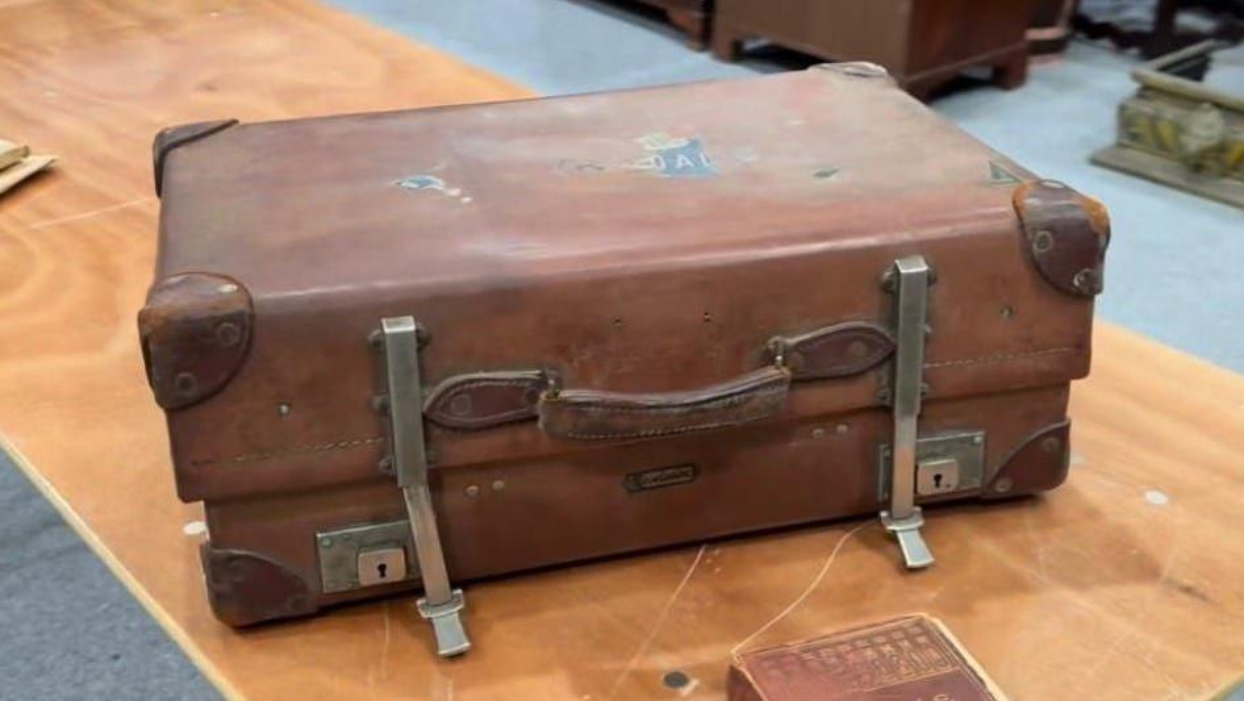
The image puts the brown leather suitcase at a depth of 1.35m.
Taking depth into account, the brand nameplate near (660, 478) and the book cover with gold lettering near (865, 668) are 0.20m apart.
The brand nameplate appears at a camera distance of 1.41m.
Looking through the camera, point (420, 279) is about 1.33m away.
